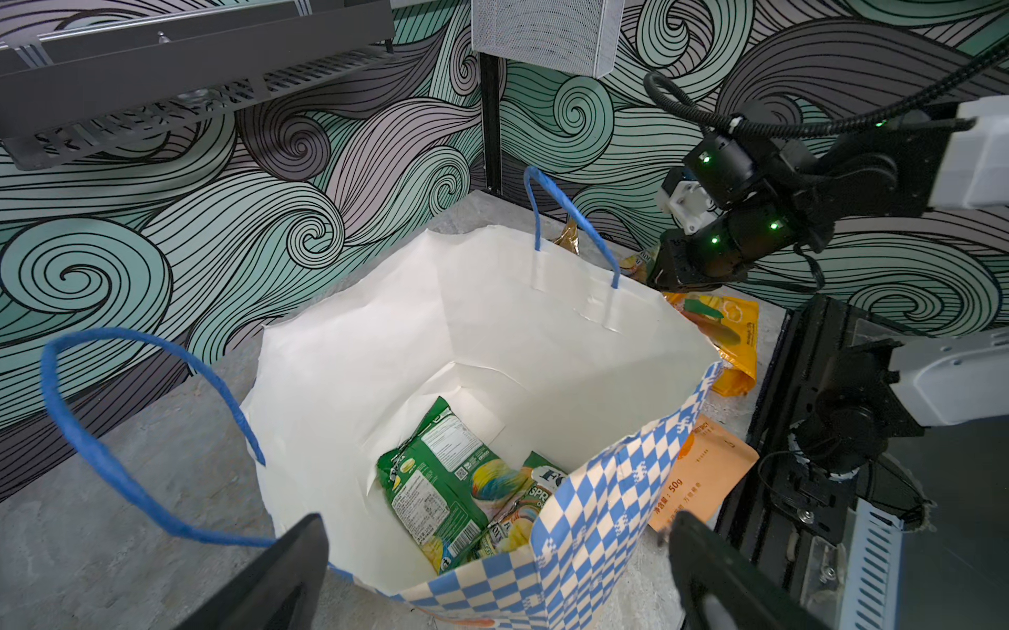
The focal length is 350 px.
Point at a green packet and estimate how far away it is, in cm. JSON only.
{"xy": [450, 484], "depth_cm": 40.4}
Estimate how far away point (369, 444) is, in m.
0.40
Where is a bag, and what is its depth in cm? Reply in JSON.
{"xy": [562, 357], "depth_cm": 37.0}
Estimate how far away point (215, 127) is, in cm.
48.6
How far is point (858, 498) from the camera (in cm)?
40.5
